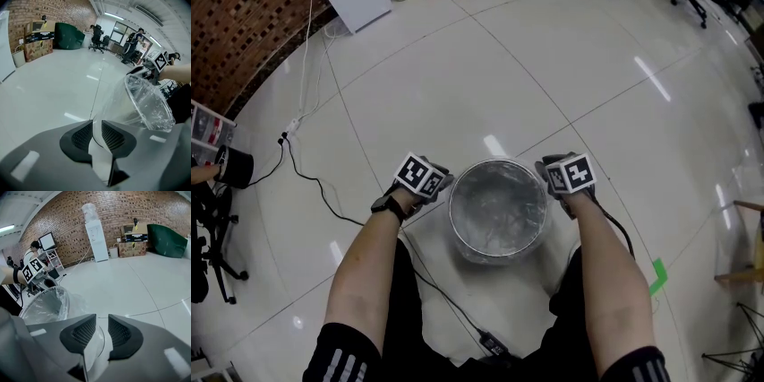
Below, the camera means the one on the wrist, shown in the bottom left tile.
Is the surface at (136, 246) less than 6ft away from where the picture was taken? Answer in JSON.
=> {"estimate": true}
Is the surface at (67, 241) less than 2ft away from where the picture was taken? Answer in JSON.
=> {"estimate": false}
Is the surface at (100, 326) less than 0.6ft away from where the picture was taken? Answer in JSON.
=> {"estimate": false}
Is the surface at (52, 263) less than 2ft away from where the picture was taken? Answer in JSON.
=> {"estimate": false}
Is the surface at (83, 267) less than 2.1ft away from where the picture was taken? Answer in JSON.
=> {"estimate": false}
